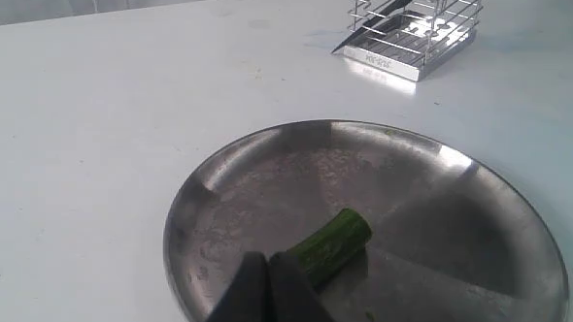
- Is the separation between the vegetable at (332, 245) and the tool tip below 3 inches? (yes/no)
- no
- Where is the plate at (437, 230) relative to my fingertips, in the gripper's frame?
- 4.8 inches right / 3.6 inches down / 7.7 inches forward
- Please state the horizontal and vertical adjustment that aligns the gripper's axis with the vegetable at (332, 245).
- 1.7 inches right / 3.3 inches down
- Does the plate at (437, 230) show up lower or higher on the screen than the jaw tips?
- higher
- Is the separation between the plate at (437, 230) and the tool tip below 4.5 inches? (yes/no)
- no
